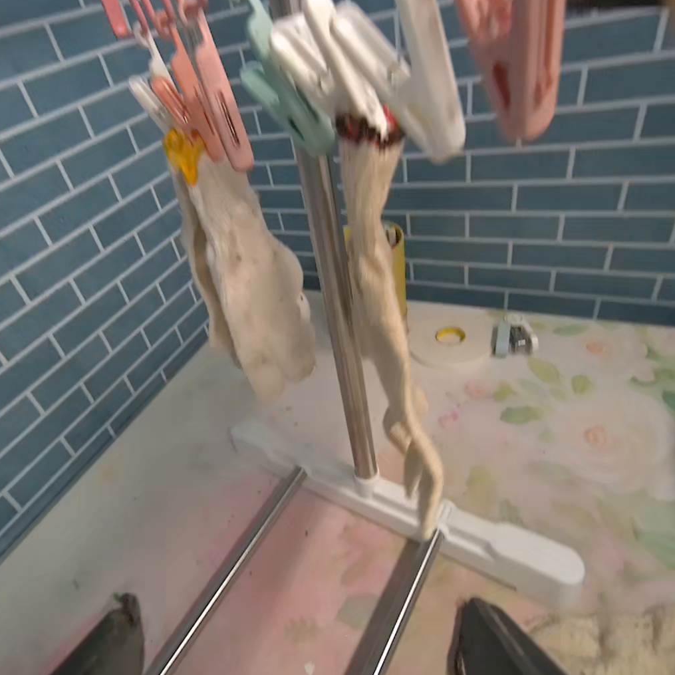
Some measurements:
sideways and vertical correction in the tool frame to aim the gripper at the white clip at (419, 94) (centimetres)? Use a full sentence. To center the white clip at (419, 94) on the tool axis, the gripper moves 5 cm right and 10 cm up.
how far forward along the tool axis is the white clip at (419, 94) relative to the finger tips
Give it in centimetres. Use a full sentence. Along the gripper's pointing direction, the white clip at (419, 94) lies ahead of the fingertips by 14 cm.
